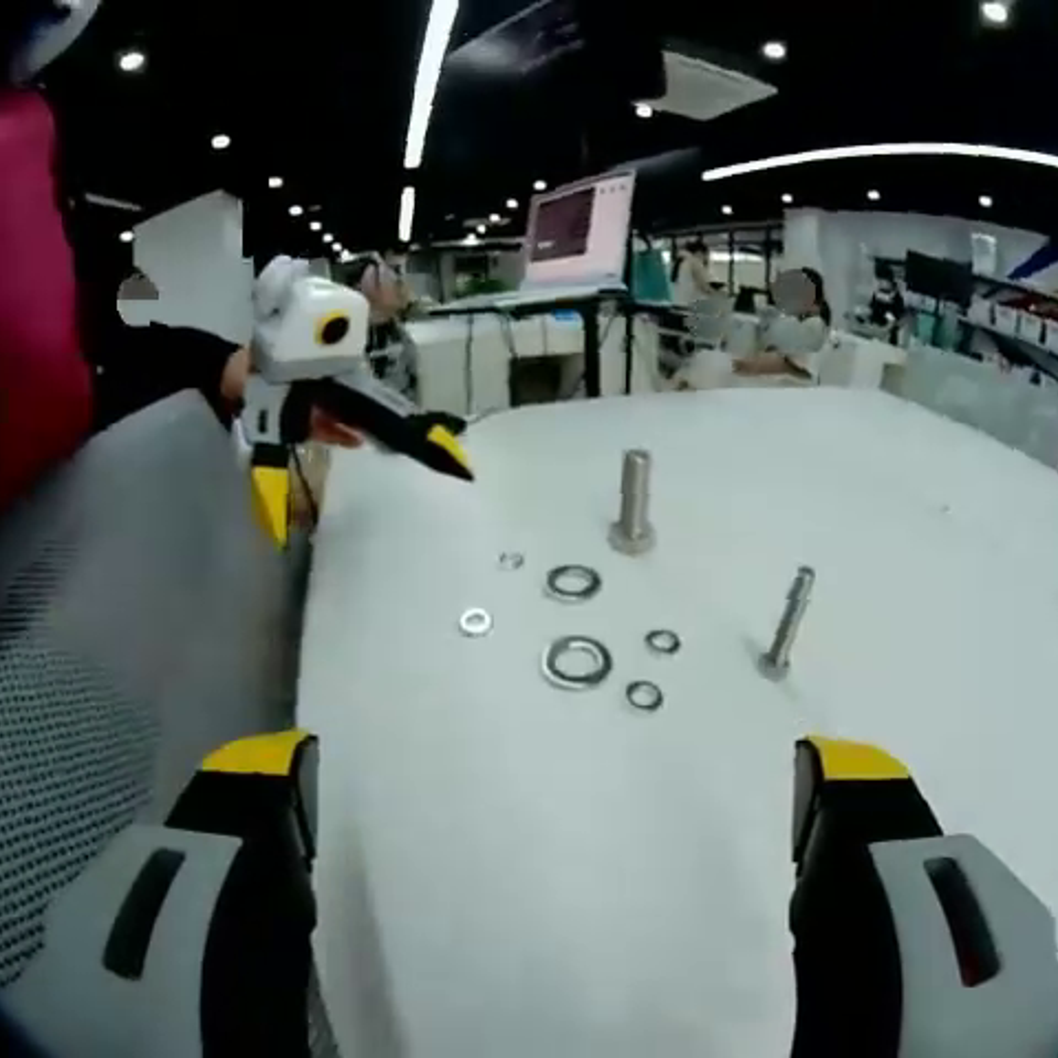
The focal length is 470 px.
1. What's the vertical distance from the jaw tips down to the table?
Around 2.7 in
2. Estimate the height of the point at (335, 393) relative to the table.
Around 4.4 in
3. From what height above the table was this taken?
Around 7.4 in
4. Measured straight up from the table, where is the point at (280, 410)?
Around 4.6 in
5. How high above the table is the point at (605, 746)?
Around 0.0 in
